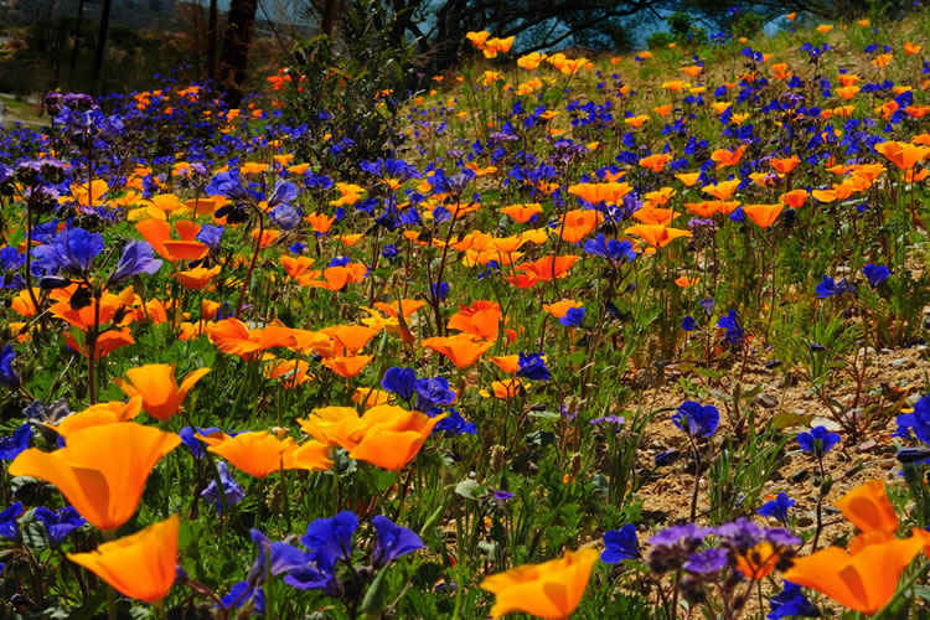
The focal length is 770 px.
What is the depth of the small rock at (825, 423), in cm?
283.7
